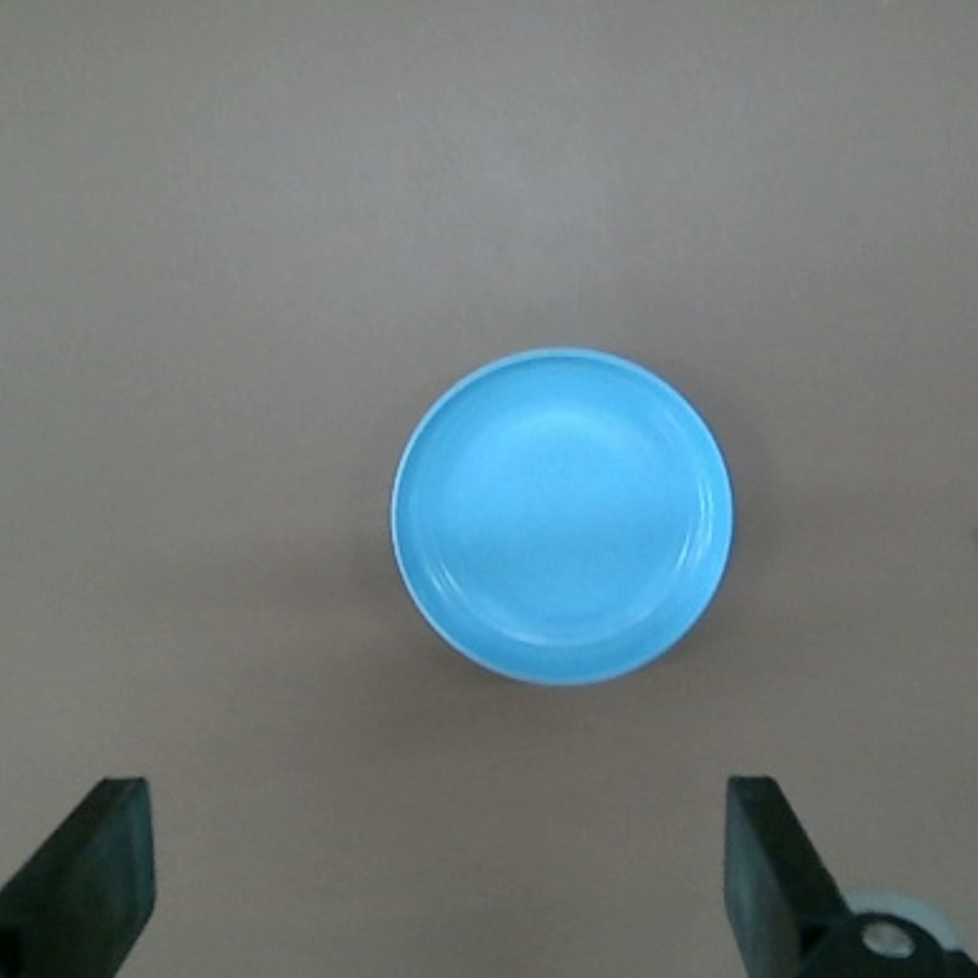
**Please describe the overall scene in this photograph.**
A round, light blue dish rests on a plain greyish-brown surface and appears to be empty. Two dark gripper fingers extend into view from the lower left and lower right corners. The rest of the surface is largely bare, with soft shadows around the dish.

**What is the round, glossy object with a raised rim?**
A blue plate or shallow dish.

**Would you say the blue plate at 561,519 is left or right of the gripper?**
right

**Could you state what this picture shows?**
The picture shows an empty, shallow blue dish on a plain greyish-brown surface, with the dark fingers of a gripper visible at the bottom corners.

